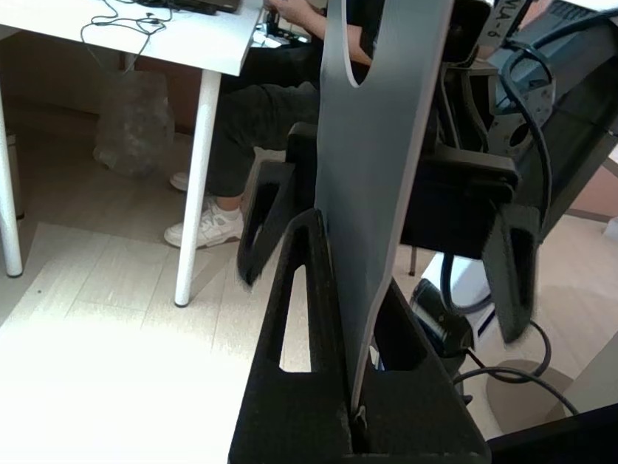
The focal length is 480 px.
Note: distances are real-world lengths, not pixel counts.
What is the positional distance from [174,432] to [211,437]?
0.09m

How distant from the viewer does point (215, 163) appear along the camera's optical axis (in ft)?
4.64

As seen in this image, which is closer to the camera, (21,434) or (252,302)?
(21,434)

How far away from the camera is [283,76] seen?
1.51 meters

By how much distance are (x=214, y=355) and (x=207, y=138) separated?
581 millimetres

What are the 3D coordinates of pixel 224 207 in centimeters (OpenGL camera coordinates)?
(-28.6, 7.9, -160.3)

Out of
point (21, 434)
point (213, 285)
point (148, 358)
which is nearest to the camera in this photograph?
point (21, 434)

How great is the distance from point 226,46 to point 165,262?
0.76 meters

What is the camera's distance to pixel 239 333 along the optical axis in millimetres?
1378

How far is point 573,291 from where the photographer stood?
2.05 metres

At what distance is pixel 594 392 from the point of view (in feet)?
4.03

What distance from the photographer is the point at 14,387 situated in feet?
3.46

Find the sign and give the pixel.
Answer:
(370, 120)

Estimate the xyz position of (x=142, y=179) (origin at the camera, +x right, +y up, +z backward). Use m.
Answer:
(-0.659, 0.205, -1.878)

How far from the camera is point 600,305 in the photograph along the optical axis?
2022mm

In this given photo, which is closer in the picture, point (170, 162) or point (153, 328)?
point (153, 328)

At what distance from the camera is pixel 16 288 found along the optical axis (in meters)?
1.28

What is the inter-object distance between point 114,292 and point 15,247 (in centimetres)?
28.8
